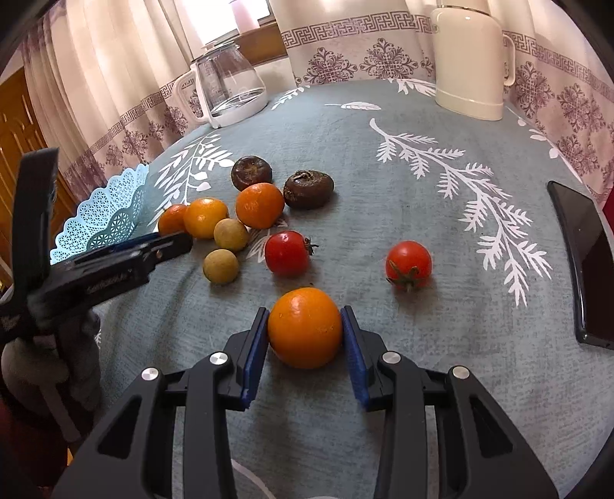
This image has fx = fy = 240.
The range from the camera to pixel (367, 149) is 22.8 centimeters.
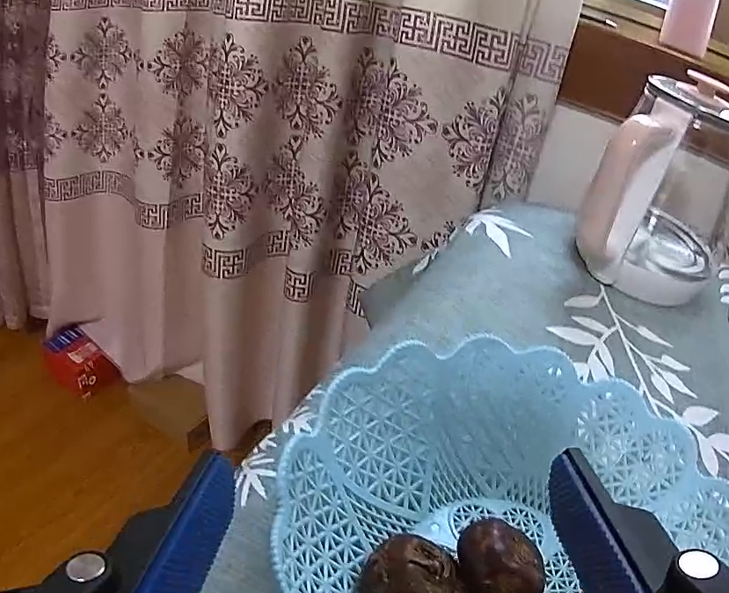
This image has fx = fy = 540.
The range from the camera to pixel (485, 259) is 43.9 centimeters.
